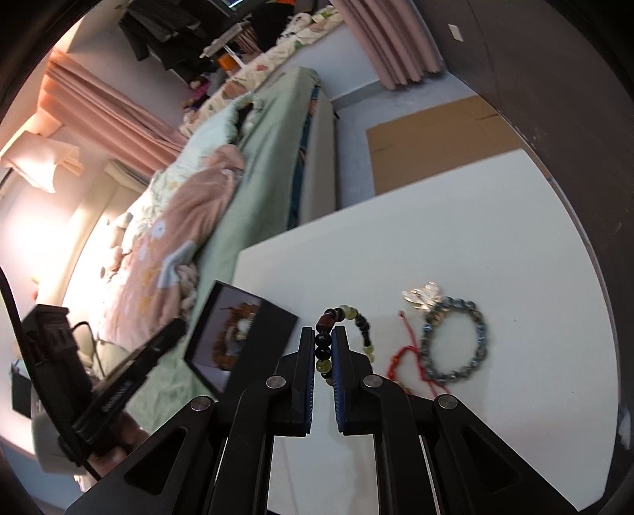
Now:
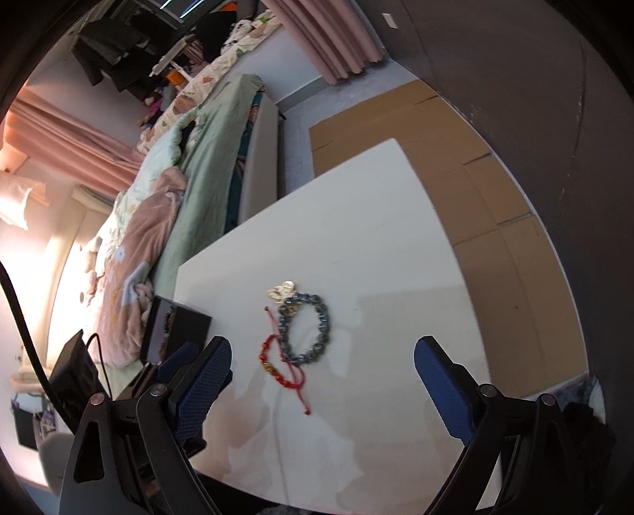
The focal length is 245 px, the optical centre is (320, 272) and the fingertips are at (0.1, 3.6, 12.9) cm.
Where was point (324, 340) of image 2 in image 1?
[483, 356]
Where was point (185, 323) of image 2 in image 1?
[267, 319]
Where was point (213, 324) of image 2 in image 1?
[302, 325]
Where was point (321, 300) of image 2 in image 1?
[477, 308]
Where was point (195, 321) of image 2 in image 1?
[278, 318]
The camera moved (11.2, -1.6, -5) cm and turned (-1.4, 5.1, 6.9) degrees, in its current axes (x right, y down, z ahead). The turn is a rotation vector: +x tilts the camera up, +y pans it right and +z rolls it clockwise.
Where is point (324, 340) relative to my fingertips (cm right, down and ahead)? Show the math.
In image 1: (483, 356)
Lens distortion: too large to triangulate
Estimated depth ≈ 21.1 cm
Right of the camera ≈ 0.3 cm
Down from the camera ≈ 6.0 cm
From the fingertips = (right, down, depth) - fingertips = (0.3, 6.0, 21.1) - (0.1, 3.6, 12.9) = (0.2, 2.4, 8.2) cm
If I closed now, would that point be between the fingertips? no
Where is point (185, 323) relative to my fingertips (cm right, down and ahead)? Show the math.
In image 1: (267, 319)
Lens distortion: too large to triangulate
Estimated depth ≈ 28.2 cm
Right of the camera ≈ -17.8 cm
Down from the camera ≈ 6.7 cm
From the fingertips = (right, down, depth) - fingertips = (-17.8, 6.7, 28.2) - (0.1, 3.6, 12.9) = (-17.9, 3.1, 15.3) cm
If I closed now, would that point be between the fingertips? no
